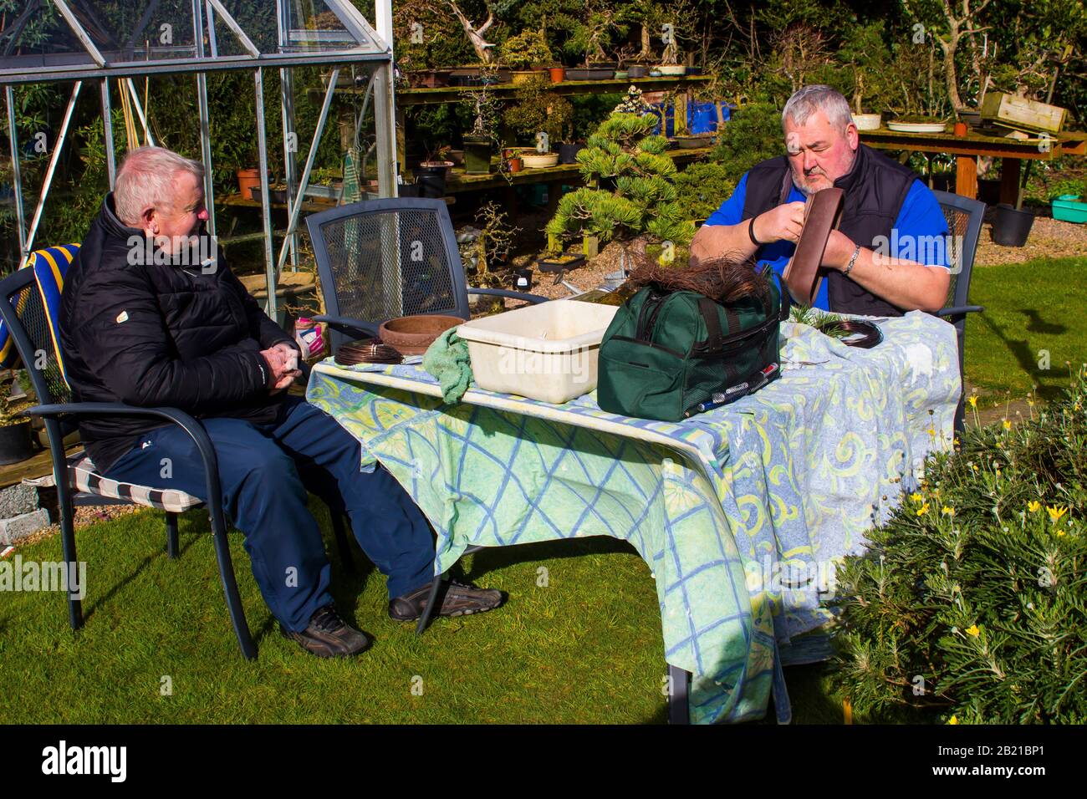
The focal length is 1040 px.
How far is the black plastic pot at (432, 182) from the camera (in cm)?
700.8
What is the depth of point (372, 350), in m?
2.86
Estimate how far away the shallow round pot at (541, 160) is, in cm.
822.7
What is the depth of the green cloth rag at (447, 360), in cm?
260.2
